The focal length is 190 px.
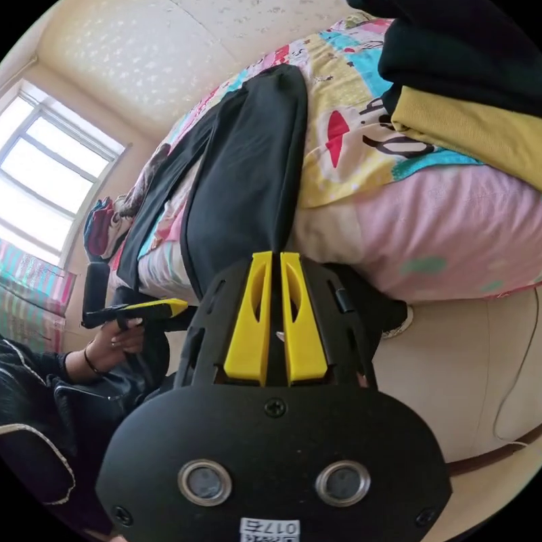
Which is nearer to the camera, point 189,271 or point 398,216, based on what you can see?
point 398,216

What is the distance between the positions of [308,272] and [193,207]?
28.0 cm

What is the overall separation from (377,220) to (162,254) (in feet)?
1.205

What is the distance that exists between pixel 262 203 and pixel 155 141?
221.7cm

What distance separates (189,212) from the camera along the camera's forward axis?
0.311m

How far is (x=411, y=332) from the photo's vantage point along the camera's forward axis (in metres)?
0.500

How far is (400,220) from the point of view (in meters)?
0.140

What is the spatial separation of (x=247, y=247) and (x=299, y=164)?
4.44 inches

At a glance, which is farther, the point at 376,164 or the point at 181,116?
the point at 181,116

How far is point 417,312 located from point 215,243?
0.642 m

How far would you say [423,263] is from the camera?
0.163 m

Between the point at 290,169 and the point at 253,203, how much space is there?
59 millimetres

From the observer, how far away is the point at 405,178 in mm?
130

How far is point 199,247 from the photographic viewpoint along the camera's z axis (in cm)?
26.4

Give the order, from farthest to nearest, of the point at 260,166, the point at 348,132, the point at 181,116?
the point at 181,116, the point at 260,166, the point at 348,132

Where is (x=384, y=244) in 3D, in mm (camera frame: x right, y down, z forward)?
(105, -23, 156)

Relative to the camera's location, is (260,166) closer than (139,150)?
Yes

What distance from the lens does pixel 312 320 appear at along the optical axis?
77mm

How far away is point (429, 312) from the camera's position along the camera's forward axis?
0.485 metres

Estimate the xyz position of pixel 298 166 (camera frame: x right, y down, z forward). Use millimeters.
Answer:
(31, -117, 193)

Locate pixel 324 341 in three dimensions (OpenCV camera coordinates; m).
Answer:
(0.020, 0.027, 0.068)

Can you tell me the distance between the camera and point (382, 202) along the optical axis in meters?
0.145

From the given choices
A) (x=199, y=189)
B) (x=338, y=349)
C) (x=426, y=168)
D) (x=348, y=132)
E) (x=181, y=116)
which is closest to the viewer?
(x=338, y=349)
